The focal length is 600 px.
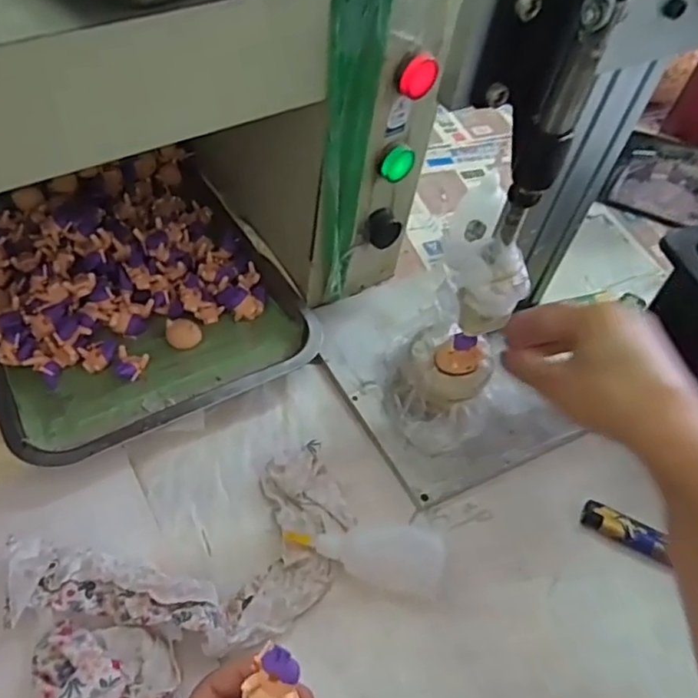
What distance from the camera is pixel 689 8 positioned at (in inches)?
14.53

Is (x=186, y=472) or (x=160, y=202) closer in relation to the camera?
(x=186, y=472)

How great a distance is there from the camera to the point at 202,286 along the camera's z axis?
52.1 cm

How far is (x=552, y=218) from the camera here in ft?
1.580

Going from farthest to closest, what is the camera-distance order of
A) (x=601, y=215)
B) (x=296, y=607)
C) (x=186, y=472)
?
(x=601, y=215) → (x=186, y=472) → (x=296, y=607)

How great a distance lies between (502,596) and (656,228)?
45.0 centimetres

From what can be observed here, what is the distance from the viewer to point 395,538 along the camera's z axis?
40.5 cm

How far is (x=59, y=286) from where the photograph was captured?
46.9 cm

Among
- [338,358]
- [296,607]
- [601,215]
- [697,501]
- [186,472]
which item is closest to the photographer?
[697,501]

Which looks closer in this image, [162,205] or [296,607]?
[296,607]

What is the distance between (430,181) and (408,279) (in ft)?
0.533

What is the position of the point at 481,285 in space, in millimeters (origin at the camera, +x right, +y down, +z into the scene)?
(77, -38, 383)

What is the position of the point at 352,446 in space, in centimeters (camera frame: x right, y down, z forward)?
(0.0, 7.8, 48.3)

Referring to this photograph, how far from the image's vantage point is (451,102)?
32.1 centimetres

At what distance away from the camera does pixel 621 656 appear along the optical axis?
1.331 ft

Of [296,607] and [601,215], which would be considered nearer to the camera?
[296,607]

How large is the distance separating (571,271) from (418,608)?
364 millimetres

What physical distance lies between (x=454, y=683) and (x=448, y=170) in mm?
513

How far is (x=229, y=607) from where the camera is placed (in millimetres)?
379

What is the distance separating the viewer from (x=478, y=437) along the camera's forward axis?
47.5 centimetres

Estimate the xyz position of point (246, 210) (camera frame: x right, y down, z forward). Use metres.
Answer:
(-0.100, -0.132, 0.574)

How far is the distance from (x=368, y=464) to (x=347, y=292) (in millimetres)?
168

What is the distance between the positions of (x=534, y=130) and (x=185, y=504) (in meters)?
0.322
